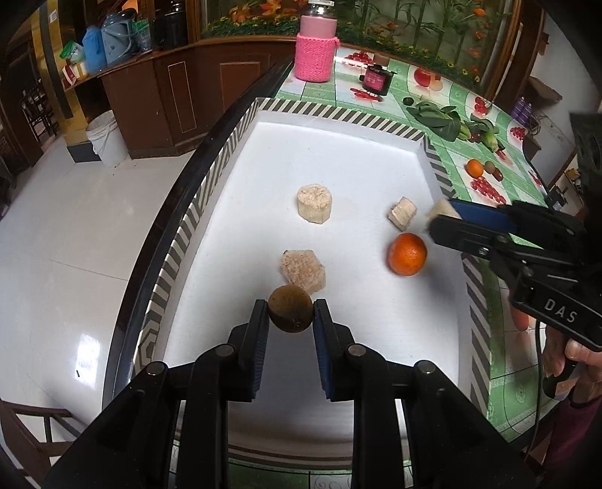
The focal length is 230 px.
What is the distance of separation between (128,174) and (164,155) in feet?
0.951

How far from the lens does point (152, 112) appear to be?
1.037 m

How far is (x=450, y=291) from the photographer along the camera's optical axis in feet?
0.542

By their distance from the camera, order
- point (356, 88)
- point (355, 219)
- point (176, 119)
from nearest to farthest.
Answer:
point (355, 219)
point (356, 88)
point (176, 119)

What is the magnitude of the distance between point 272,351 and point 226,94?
4.709 feet

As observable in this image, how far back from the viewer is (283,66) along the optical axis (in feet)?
1.379

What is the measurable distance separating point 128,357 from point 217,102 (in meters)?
1.468

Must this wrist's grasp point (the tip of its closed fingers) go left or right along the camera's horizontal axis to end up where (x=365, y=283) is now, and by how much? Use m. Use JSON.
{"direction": "right", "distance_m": 0.057}

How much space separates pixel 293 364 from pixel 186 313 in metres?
0.078

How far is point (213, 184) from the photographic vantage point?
6.93 inches

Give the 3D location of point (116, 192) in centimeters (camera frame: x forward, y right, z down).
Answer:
(117.1, -112.6, -35.3)

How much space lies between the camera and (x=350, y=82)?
0.407m

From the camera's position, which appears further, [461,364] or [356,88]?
[356,88]

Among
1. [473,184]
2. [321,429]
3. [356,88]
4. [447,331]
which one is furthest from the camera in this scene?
[356,88]

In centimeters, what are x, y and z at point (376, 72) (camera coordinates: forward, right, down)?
(34.4, 17.3, -34.8)

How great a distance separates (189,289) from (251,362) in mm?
96

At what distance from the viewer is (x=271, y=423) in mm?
112

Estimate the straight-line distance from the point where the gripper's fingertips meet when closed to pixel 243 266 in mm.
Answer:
53

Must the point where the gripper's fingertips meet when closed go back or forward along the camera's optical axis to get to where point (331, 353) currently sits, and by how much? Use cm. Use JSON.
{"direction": "back", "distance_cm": 5.3}

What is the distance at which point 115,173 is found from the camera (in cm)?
126.2

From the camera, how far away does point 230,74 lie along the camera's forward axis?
1011mm

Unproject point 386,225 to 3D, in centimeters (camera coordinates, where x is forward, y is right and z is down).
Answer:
(19.7, 8.8, -2.0)

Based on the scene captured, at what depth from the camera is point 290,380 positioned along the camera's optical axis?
0.128 m

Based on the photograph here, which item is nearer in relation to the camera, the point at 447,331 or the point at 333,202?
the point at 447,331

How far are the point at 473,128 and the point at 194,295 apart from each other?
0.620m

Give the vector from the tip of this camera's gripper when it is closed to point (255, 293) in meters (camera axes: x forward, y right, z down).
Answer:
(0.025, -0.023, -0.003)

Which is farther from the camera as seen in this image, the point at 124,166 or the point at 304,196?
the point at 124,166
